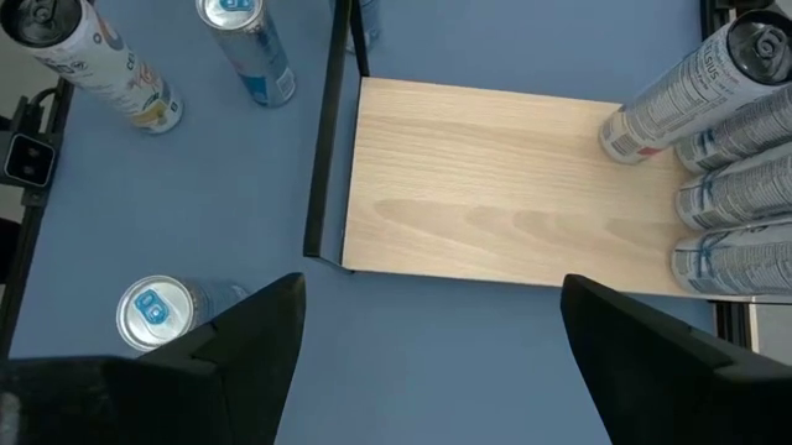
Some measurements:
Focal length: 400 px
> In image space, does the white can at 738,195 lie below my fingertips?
no
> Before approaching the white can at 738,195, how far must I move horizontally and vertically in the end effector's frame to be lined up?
right 0.274 m / down 0.039 m
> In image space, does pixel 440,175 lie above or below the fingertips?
above
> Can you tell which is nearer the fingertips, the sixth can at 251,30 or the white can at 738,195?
the sixth can
